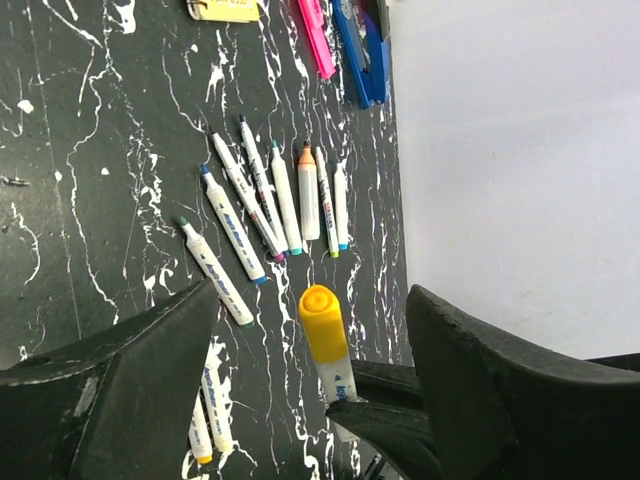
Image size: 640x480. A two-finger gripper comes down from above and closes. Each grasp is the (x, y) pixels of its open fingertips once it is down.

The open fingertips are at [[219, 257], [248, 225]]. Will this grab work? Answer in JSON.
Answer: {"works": true}

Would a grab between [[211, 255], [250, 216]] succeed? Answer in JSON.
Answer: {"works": false, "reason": "blocked"}

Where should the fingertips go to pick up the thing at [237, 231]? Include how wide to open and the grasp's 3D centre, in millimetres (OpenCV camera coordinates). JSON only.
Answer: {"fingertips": [[218, 242], [240, 219]], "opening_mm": 32, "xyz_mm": [-66, -10, 316]}

